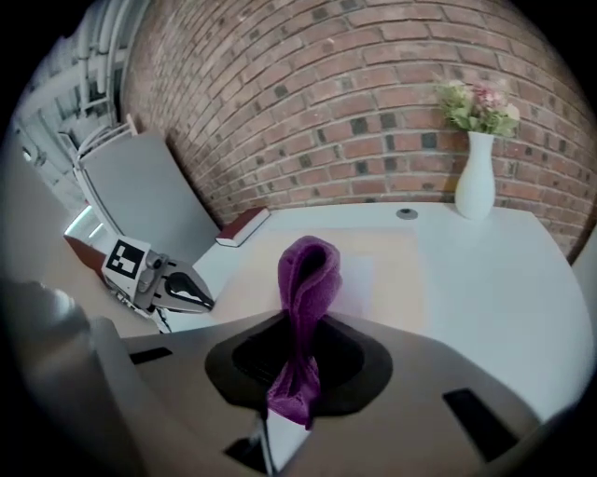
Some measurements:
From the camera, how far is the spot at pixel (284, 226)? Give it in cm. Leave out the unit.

50.7

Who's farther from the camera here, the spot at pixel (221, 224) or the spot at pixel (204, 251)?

spot at pixel (221, 224)

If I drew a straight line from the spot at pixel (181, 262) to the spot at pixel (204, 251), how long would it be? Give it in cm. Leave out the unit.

78.5

